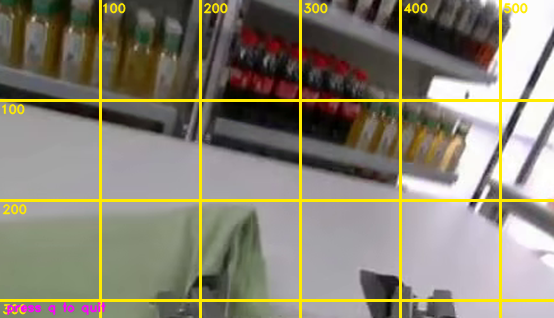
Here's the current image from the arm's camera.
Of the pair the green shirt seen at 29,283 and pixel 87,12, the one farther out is pixel 87,12.
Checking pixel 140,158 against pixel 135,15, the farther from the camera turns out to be pixel 135,15.
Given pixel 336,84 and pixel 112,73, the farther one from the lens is pixel 336,84.
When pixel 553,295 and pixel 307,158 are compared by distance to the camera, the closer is pixel 553,295.
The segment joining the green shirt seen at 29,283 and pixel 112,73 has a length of 0.852 m.
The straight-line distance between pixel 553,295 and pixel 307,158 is 0.960 m.
